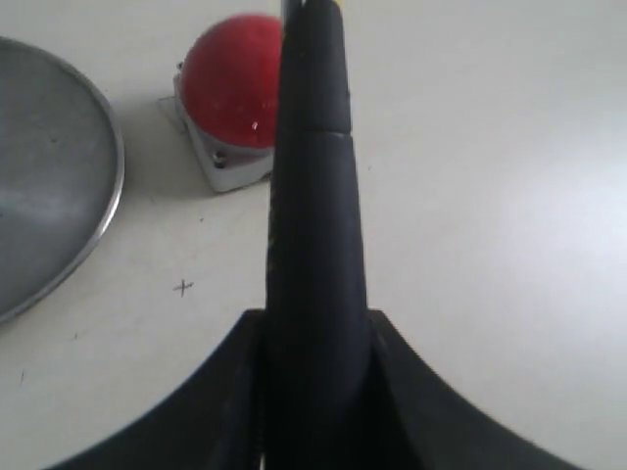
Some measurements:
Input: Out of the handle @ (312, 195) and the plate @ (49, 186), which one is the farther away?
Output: The plate.
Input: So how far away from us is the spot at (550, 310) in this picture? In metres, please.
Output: Approximately 0.306 metres.
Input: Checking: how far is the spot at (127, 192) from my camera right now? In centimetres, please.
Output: Approximately 29.2 centimetres.
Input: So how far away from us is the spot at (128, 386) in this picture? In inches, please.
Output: Approximately 9.5 inches.
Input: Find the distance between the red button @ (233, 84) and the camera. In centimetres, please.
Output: Approximately 26.7 centimetres.
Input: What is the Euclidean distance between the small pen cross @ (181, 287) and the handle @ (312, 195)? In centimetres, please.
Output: Approximately 19.0 centimetres.
